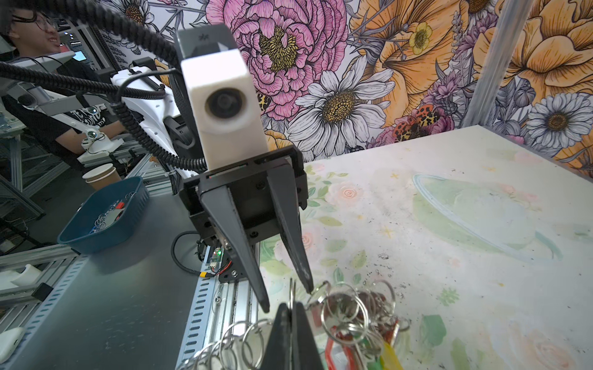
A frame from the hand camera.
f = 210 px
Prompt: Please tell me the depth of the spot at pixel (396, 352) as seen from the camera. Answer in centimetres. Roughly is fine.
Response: 29 cm

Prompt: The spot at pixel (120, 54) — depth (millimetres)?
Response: 518 mm

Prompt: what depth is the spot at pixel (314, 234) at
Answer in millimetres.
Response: 462 mm

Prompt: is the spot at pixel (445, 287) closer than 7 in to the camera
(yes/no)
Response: No

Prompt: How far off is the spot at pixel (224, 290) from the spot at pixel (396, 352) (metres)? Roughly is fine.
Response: 0.30 m

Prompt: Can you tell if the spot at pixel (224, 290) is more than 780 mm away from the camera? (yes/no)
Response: No

